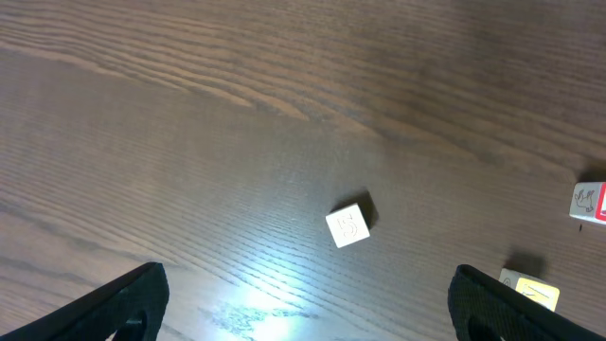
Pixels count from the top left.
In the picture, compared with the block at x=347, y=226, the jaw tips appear lower.
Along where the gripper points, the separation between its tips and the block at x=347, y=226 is 15.1 cm.
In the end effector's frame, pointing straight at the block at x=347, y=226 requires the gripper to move down.
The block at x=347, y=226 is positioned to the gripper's right.
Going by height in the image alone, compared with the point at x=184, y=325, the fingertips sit higher.
